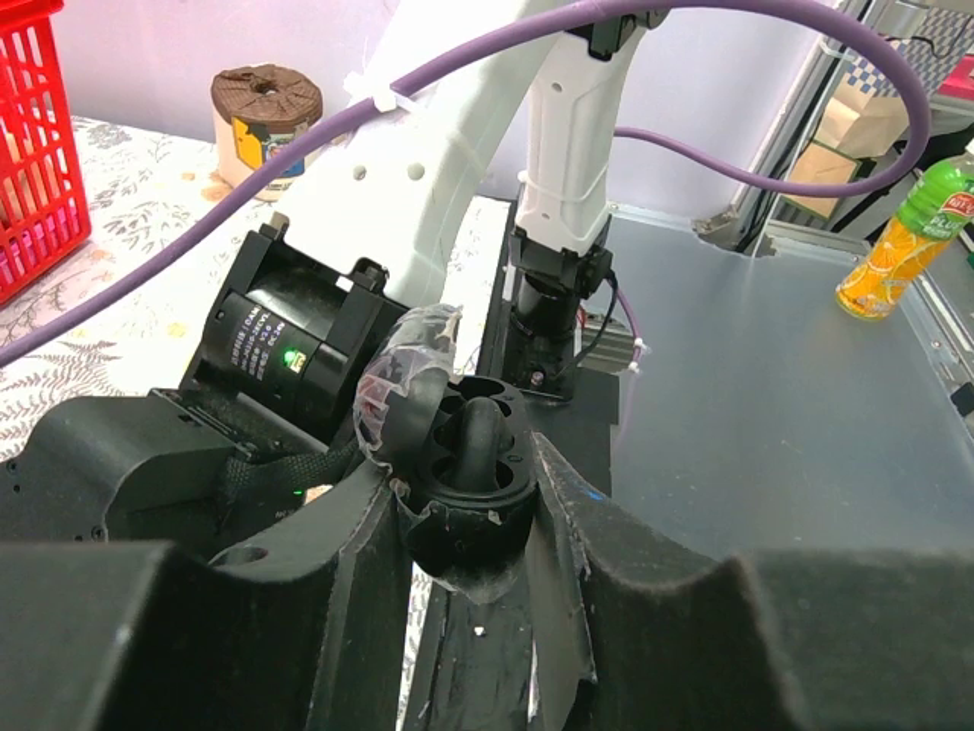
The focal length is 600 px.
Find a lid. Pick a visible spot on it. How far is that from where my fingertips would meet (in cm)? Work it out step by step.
Where the fingertips would meet: at (469, 443), depth ≈ 14.9 cm
Lid: at (268, 95), depth ≈ 65.4 cm
Ahead = object depth - fingertip depth = 65.4 - 14.9 = 50.5 cm
Right of the fingertips ≈ -22.7 cm
Down from the fingertips ≈ -32.2 cm
Straight-line distance = √(ahead² + right² + down²) = √(50.5² + (-22.7)² + (-32.2)²) = 64.0 cm
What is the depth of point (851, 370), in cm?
65.3
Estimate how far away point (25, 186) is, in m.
0.51
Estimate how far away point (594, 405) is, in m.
0.56
